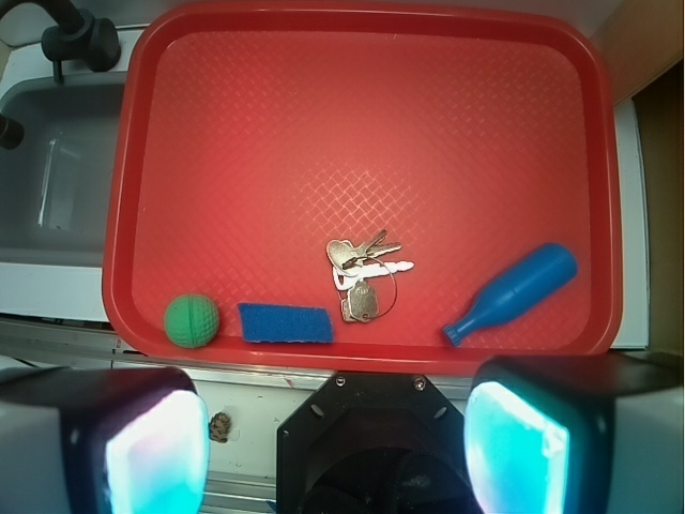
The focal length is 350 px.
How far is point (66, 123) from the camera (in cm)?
34.5
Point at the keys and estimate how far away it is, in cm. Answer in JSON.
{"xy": [364, 273], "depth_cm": 28.2}
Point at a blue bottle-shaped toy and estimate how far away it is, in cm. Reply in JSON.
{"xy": [514, 292], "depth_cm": 25.9}
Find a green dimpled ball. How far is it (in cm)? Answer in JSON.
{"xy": [192, 321], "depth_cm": 25.9}
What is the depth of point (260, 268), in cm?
28.8
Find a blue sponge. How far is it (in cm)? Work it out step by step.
Pixel: (285, 322)
Opposite edges: (241, 323), (331, 323)
Span in the image = 331 - 241 = 90 px
True span ≈ 6.9 cm
Depth = focal length · true span / span in the image = 350 · 6.9 / 90 = 26.8 cm
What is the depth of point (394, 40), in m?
0.302
